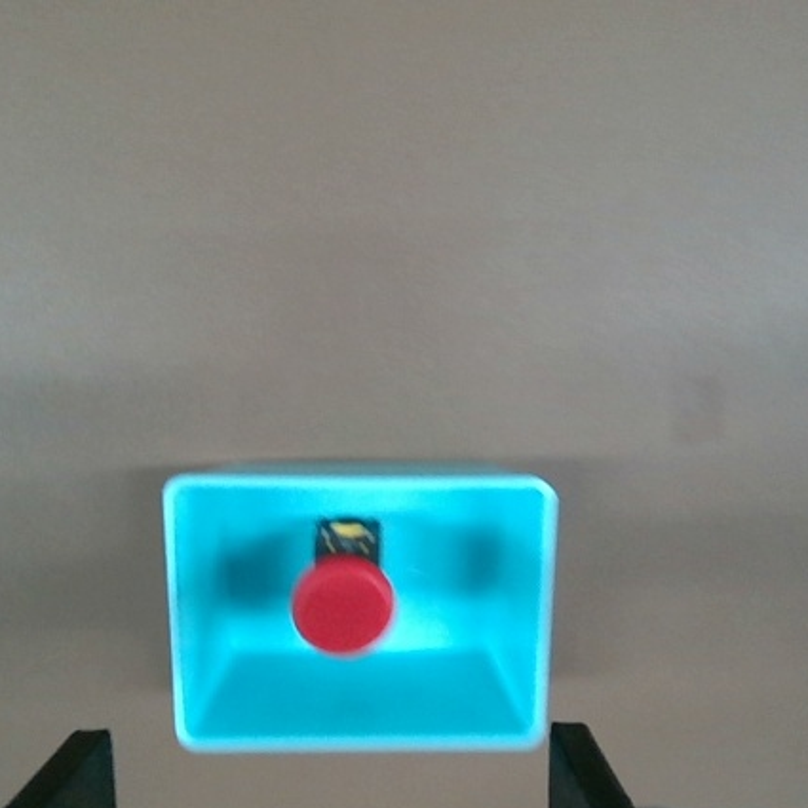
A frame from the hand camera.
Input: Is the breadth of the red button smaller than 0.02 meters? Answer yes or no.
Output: No
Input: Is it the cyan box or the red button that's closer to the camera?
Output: red button
